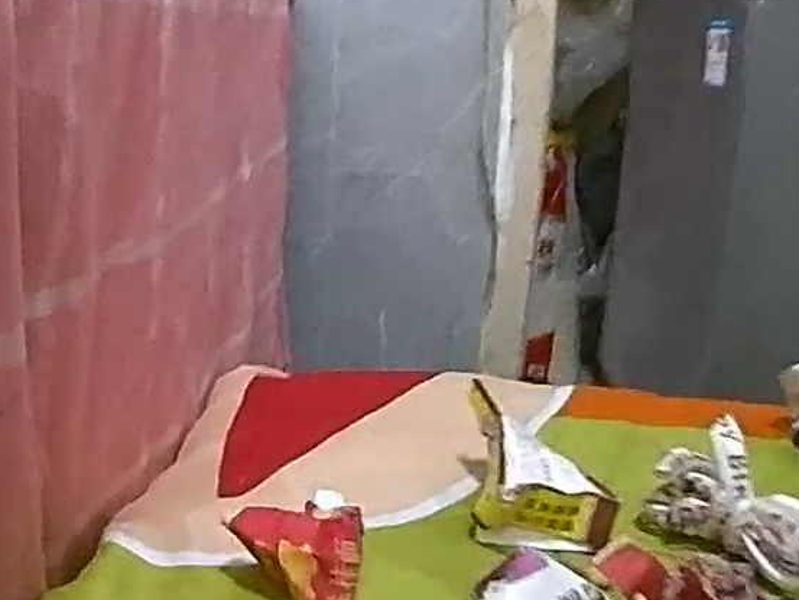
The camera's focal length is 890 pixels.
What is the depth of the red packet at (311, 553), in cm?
27.8
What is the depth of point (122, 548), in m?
0.301
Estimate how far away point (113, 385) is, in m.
0.357
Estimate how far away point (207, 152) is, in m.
0.461
